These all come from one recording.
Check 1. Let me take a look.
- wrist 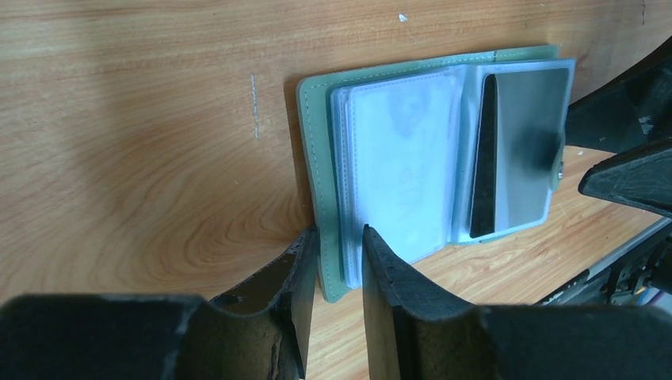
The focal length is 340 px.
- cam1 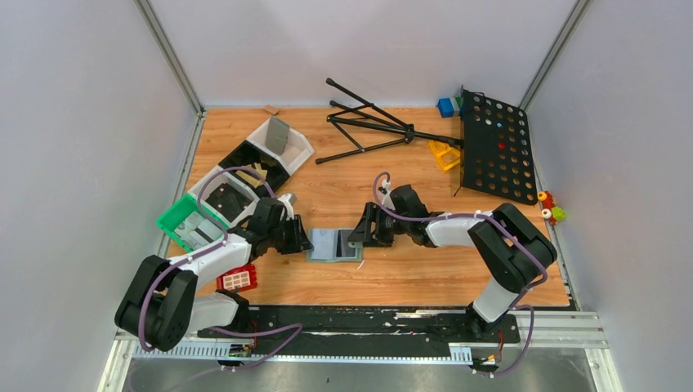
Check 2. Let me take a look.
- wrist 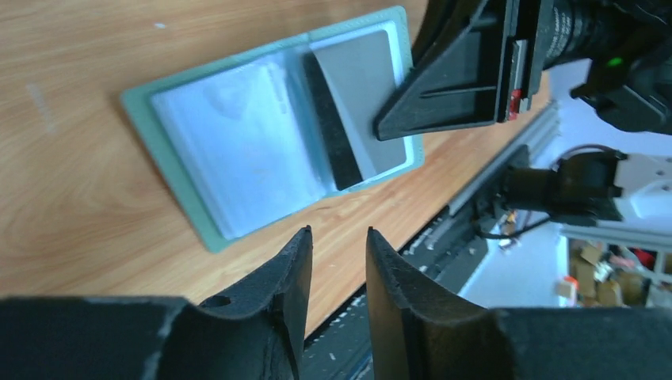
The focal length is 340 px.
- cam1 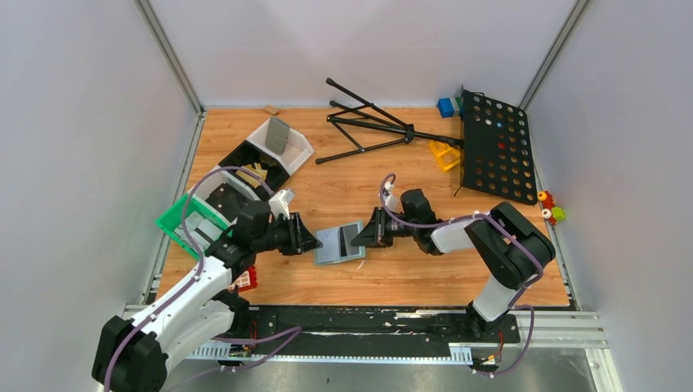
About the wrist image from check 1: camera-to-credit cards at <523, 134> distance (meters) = 0.176
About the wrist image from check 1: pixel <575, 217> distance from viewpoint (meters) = 0.284
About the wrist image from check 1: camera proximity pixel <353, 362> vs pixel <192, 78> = pixel <192, 78>
